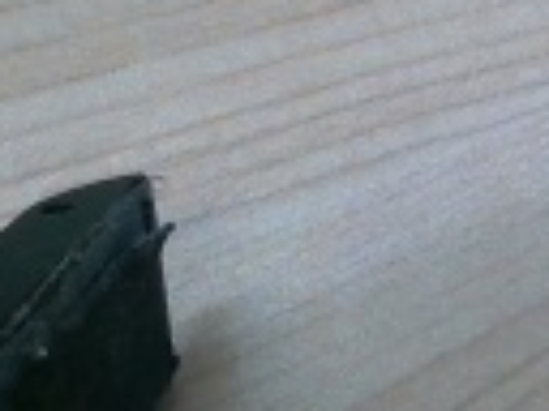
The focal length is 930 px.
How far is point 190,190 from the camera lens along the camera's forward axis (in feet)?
0.377

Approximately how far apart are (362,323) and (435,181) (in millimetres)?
20

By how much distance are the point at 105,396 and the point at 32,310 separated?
1.2cm

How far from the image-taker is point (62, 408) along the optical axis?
74 millimetres

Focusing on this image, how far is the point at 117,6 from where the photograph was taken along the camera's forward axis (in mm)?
130

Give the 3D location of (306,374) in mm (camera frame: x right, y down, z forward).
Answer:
(4, 18, 102)

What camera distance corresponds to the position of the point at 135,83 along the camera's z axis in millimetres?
124

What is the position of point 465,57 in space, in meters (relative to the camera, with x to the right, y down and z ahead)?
(0.025, -0.019, 0.118)

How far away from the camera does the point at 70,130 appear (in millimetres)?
122

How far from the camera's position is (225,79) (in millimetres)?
122

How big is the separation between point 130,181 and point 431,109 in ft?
0.138

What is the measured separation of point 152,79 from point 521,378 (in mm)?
60

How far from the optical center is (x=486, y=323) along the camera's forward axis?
101mm

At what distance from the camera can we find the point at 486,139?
0.112m

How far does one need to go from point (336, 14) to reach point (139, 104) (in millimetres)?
28

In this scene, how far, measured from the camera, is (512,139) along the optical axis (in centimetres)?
11.2

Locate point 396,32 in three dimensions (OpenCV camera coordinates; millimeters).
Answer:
(16, -23, 122)

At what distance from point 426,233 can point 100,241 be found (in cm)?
4.0
